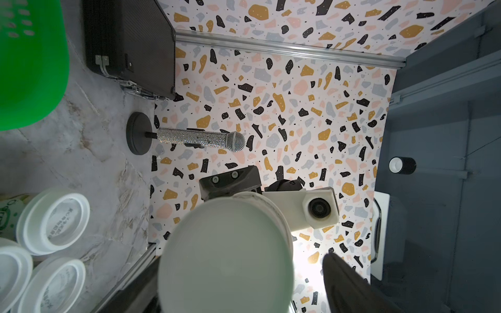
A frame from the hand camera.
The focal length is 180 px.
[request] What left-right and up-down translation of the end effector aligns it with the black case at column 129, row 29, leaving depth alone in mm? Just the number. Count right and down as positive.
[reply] (-221, -148)
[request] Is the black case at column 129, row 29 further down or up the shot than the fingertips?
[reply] up
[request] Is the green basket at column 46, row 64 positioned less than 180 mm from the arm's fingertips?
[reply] no
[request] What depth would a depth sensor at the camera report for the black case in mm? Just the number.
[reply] 328
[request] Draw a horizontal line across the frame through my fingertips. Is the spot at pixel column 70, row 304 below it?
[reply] yes
